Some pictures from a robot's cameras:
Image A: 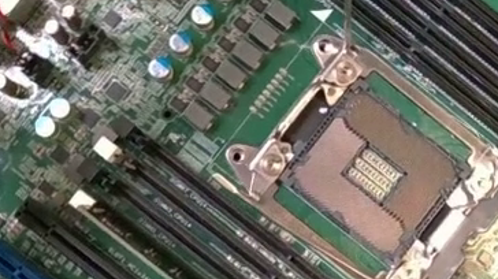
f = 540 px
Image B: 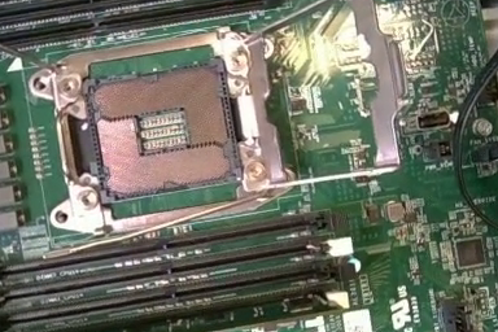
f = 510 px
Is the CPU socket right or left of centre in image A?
right
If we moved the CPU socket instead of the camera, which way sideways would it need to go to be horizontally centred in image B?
right
